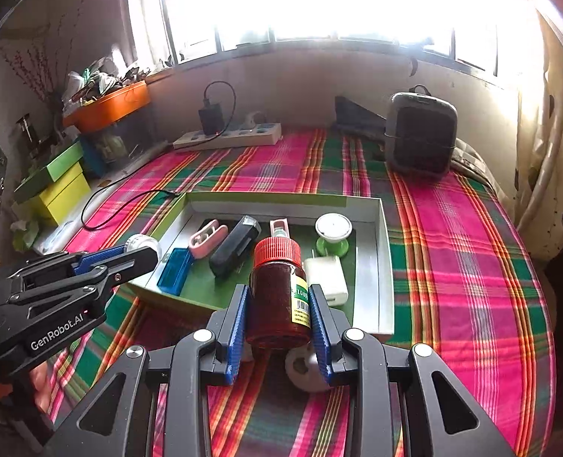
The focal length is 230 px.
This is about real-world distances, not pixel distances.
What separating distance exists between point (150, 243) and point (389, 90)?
1.726ft

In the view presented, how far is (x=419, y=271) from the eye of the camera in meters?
0.20

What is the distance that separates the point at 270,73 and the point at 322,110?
153 millimetres

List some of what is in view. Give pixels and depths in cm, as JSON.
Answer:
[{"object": "brown bottle", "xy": [277, 300], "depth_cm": 9.9}, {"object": "pink clip", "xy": [208, 240], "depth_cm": 23.8}, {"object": "green-and-white spool", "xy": [333, 231], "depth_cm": 20.6}, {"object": "white plug", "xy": [328, 278], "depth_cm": 18.5}]

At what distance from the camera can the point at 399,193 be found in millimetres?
298

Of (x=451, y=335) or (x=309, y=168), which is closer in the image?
(x=451, y=335)

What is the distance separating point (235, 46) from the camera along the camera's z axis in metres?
0.43

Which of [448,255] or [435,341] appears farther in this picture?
[448,255]

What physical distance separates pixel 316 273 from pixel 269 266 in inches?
3.41

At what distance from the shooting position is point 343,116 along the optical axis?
1.520ft

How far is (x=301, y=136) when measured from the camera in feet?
1.57

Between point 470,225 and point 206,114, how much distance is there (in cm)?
53.7

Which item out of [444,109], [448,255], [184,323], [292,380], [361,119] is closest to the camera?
[292,380]

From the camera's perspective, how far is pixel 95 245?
0.28 metres

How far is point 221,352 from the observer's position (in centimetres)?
7.1

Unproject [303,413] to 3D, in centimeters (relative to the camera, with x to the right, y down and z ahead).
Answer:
(1.7, 13.2, 12.5)

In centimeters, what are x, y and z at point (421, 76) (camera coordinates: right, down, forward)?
(30.9, -33.4, 35.3)

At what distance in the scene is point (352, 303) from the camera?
0.19 meters
